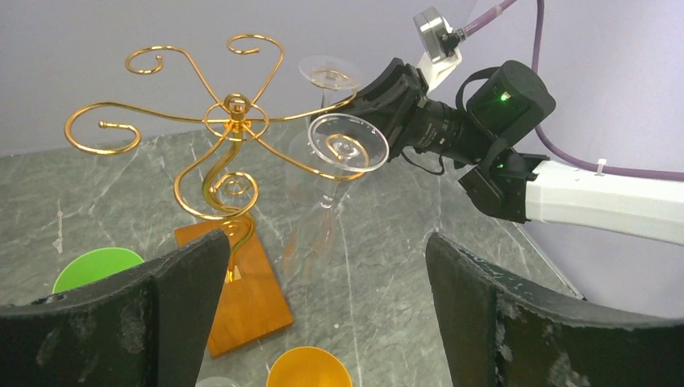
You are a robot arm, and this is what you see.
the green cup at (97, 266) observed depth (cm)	36.6
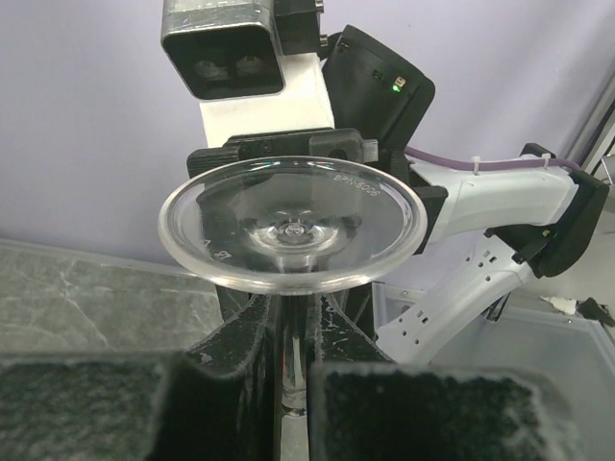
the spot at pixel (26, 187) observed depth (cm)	75.3
